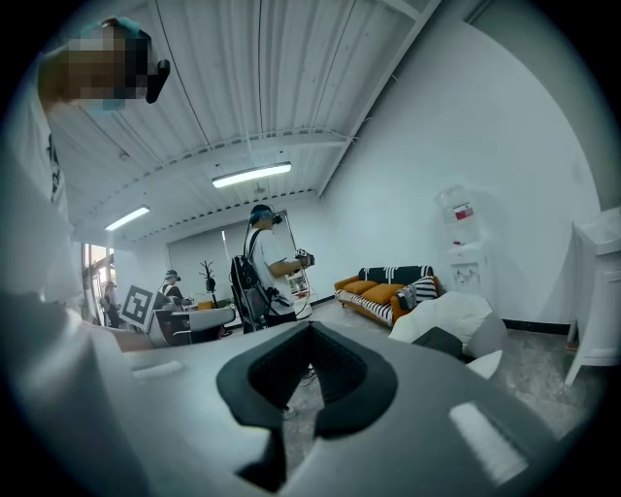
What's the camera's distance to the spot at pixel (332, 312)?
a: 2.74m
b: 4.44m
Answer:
a
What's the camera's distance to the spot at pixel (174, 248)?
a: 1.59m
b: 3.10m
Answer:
b
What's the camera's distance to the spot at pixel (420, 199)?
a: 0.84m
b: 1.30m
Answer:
b
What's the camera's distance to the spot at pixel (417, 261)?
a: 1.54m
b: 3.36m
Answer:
a
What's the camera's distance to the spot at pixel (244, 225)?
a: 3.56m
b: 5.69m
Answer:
a
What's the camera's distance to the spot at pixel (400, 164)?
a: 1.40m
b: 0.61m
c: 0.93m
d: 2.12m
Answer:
a
